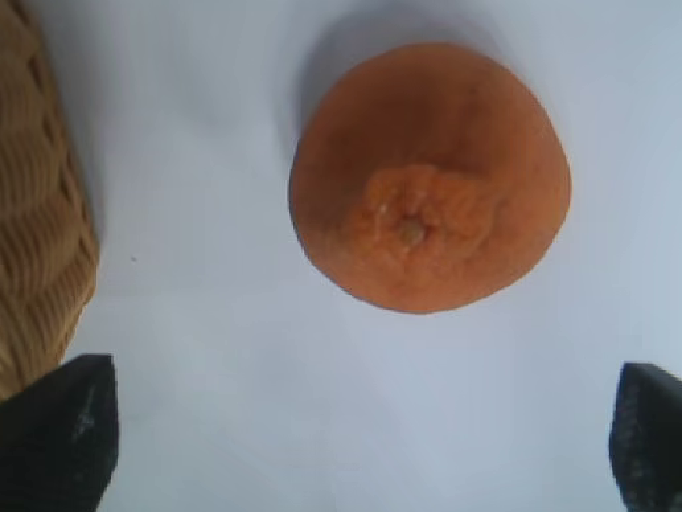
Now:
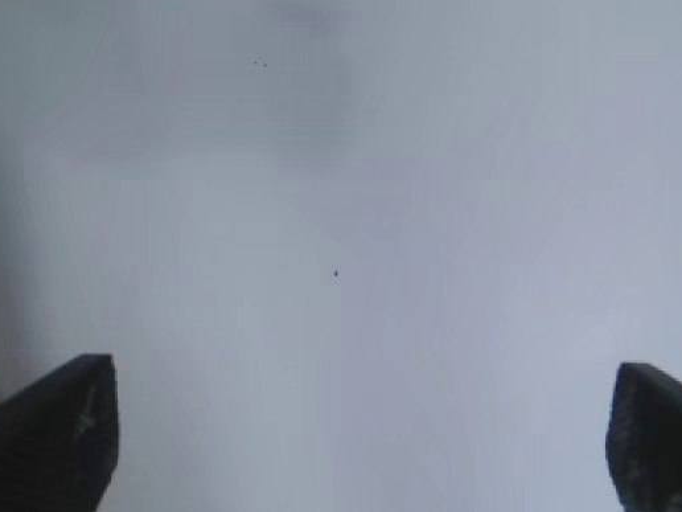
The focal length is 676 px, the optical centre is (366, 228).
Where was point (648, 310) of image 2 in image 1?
out of view
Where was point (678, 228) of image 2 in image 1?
out of view
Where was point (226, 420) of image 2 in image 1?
[296, 27]
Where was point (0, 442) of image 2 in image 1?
on the gripper
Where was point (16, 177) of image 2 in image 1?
out of view
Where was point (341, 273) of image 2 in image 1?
out of view
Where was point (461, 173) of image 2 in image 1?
out of view
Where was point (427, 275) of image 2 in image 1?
out of view
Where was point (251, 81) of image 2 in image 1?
out of view
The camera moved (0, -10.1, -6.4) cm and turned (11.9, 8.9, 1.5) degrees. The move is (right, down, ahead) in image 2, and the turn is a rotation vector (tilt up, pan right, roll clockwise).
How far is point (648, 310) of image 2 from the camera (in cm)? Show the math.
Match in image 1: out of view, so can't triangulate
Depth ≈ 28.7 cm
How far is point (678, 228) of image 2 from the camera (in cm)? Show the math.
Match in image 1: out of view, so can't triangulate
Depth ≈ 28.5 cm
